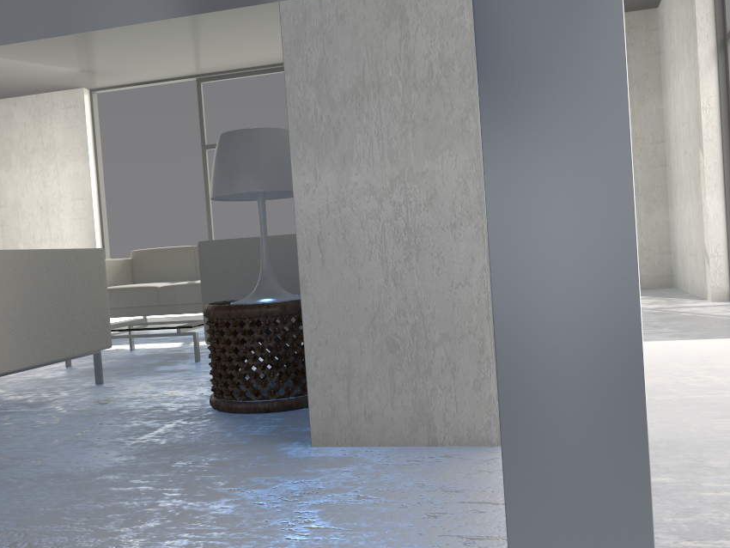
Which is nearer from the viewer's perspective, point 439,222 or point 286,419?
point 439,222

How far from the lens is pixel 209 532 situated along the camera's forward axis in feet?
4.54

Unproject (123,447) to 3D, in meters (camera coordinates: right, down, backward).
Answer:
(-0.67, 0.48, -2.11)

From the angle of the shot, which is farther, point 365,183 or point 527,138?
point 365,183

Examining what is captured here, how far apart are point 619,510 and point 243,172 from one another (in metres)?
2.09

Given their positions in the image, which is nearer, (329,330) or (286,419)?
(329,330)

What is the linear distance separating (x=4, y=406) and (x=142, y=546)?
6.13 feet

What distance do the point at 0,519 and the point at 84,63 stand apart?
21.7ft

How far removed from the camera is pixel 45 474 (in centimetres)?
187

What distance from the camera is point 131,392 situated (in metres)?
3.04

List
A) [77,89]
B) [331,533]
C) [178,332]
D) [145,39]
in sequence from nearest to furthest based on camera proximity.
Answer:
[331,533]
[178,332]
[145,39]
[77,89]

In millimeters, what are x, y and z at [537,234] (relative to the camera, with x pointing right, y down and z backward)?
(122, -28, -541)

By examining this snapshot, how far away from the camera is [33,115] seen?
843 centimetres

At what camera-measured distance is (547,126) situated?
1.76 feet

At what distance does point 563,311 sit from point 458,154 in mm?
1338

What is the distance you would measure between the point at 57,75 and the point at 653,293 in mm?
6037

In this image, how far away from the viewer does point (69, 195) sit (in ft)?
27.4

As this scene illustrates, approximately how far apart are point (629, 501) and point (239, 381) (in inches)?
80.3

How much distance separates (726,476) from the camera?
4.91ft

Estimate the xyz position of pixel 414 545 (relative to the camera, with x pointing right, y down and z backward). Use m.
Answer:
(0.08, 0.45, -1.25)

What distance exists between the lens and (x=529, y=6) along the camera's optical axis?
0.54 m

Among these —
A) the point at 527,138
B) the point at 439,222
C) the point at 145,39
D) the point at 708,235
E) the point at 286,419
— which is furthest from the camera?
the point at 145,39

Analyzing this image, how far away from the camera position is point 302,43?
1.92m
